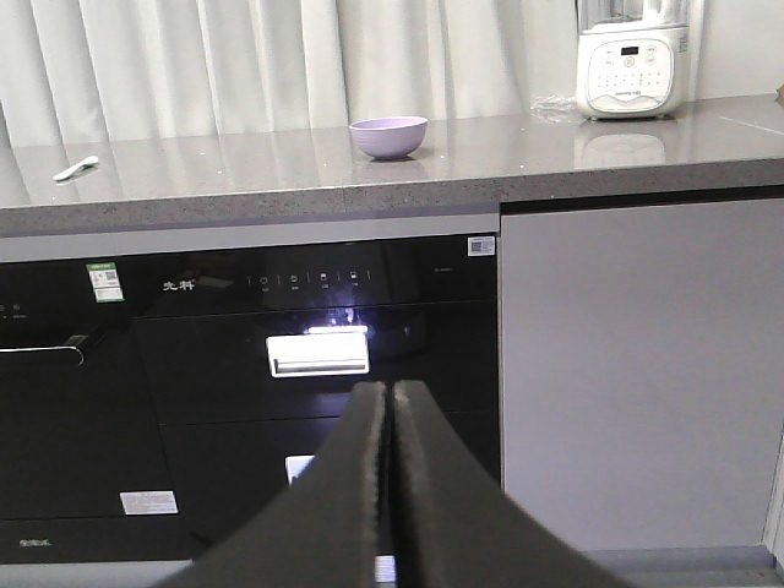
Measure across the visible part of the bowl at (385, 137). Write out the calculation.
Physical span ≈ 11.7 cm
Endpoints: (352, 137), (423, 137)
Apparent span = 423 - 352 = 71 px
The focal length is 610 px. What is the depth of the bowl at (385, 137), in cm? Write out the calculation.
Depth = focal length * physical span / apparent span = 610 * 11.7 / 71 = 100.5 cm
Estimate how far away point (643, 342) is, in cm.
95.2
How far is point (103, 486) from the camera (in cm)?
111.0
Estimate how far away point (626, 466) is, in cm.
104.8
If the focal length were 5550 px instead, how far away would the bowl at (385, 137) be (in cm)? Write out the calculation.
Depth = focal length * physical span / apparent span = 5550 * 11.7 / 71 = 914.6 cm
